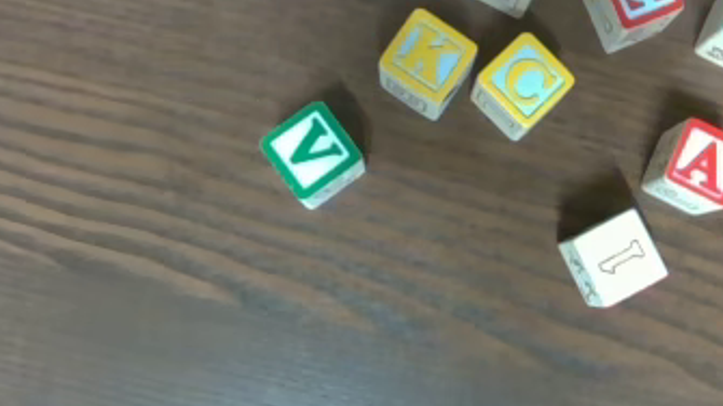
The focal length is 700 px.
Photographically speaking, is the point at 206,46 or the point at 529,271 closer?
the point at 529,271

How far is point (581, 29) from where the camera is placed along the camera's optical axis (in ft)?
1.018

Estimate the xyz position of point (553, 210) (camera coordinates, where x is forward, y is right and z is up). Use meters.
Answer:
(0.301, 0.085, -0.003)

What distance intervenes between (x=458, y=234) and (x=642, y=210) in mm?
82

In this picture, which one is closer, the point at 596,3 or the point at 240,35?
the point at 596,3

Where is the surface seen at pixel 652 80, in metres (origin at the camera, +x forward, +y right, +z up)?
(0.306, 0.132, 0.056)

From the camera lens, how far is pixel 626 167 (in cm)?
30.1

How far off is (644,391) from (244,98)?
0.706 ft

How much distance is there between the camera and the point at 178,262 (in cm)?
30.7

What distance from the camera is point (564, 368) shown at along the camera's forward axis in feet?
0.959

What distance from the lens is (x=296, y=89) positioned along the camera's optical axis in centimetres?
31.4

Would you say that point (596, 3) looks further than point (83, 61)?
No

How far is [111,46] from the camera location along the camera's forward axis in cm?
32.1

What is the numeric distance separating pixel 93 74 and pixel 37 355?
121 millimetres

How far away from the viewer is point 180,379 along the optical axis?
301 mm

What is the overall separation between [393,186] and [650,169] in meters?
0.113

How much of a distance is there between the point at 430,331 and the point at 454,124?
9.1cm

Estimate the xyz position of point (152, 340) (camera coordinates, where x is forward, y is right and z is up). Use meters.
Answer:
(0.303, -0.086, -0.057)

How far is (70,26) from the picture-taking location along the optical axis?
0.323 metres

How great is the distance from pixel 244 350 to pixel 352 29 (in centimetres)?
14.7

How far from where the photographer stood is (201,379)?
30.0 centimetres
